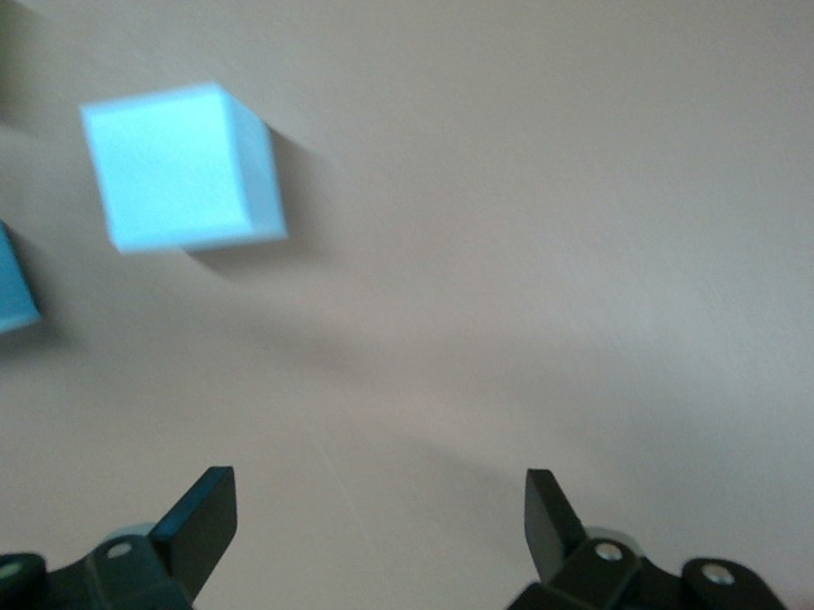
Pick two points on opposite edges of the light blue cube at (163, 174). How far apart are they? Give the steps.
Real size ≈ 8.4 cm
Endpoints: (99, 186), (273, 156)
Size in pixels = √((273 − 99)² + (186 − 156)²) = 177 px
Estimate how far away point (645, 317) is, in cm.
27.0
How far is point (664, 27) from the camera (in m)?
0.25
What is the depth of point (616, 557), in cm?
10.2
